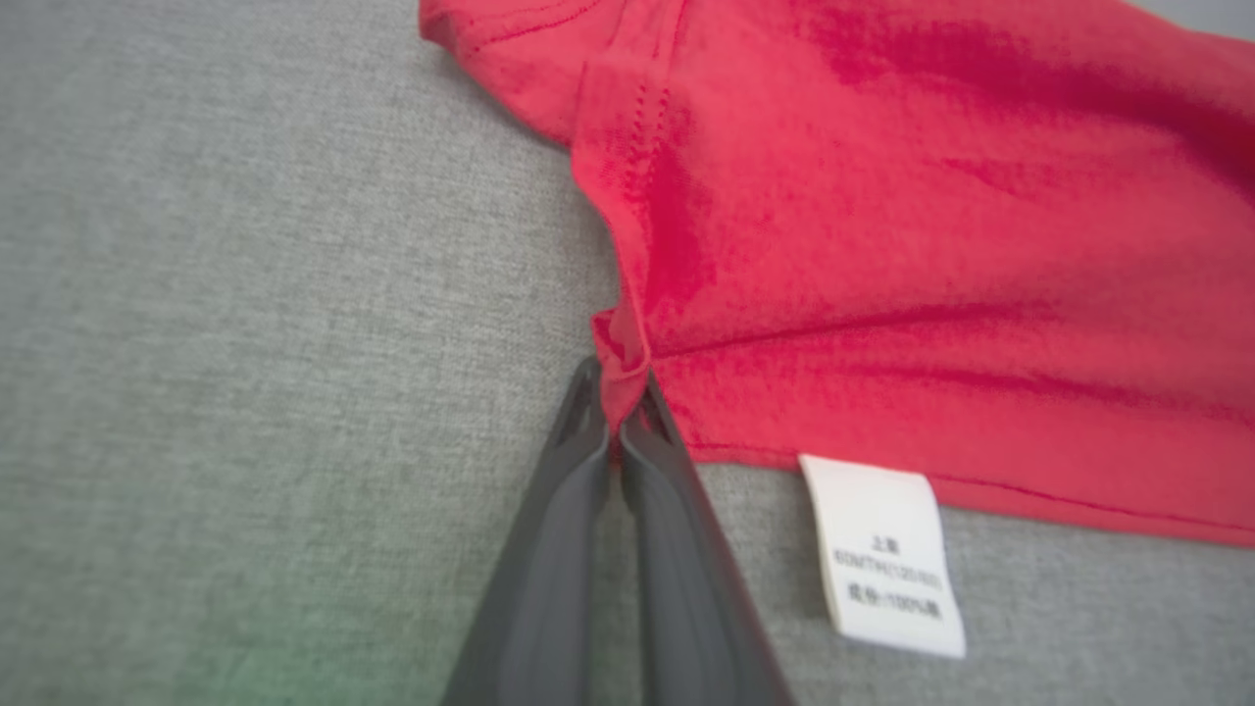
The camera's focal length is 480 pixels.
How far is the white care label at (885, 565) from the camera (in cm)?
8.3
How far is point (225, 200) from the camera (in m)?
0.095
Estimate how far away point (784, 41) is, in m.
0.134
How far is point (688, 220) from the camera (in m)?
0.103
